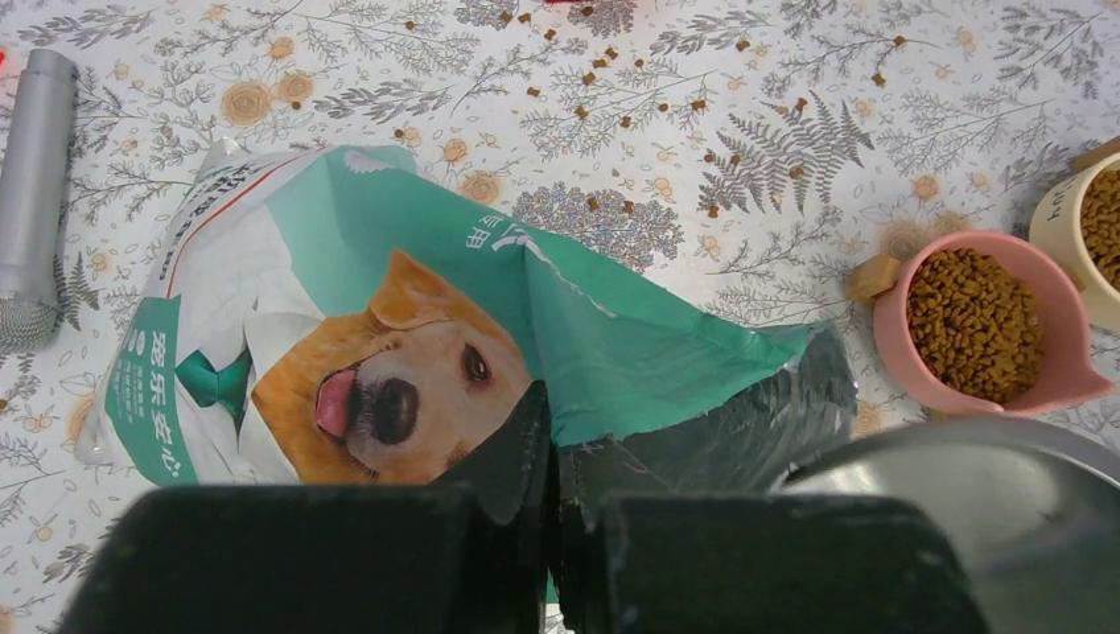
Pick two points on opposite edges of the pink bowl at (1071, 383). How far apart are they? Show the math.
Actual span ≈ 13.0 cm
Opposite edges: (886, 365), (1078, 296)
Apparent span = √((1078 - 886)² + (365 - 296)²) = 204 px
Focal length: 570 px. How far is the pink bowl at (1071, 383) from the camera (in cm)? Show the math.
Distance = focal length × actual span / apparent span = 570 × 13.0 / 204 = 36.3 cm
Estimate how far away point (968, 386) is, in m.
0.378
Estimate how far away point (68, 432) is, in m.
0.398
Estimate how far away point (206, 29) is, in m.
0.467
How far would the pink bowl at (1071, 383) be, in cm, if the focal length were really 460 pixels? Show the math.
Distance = focal length × actual span / apparent span = 460 × 13.0 / 204 = 29.3 cm
